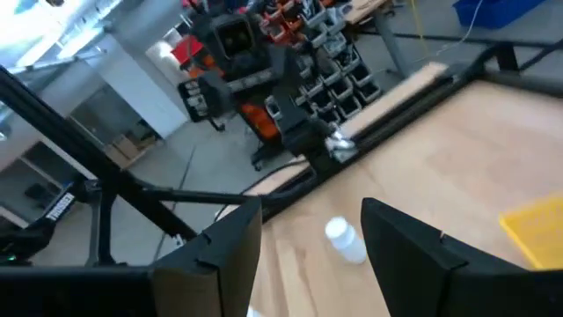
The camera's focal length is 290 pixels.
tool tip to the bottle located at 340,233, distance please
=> 33.1 centimeters.
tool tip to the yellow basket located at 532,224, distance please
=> 32.3 centimeters.
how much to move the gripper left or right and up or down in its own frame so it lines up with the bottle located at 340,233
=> Right: 7.5 centimeters and down: 19.3 centimeters.
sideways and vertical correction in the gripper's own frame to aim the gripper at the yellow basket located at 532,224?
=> Right: 25.5 centimeters and down: 11.4 centimeters.
